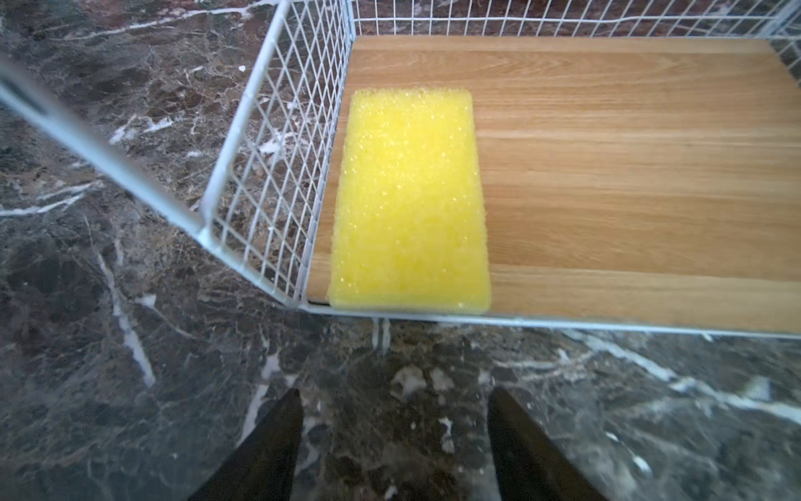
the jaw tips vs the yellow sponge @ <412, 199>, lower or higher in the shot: lower
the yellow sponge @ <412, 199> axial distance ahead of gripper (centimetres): 6.5
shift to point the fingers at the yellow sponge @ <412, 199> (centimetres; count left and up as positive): (-0.9, +4.5)
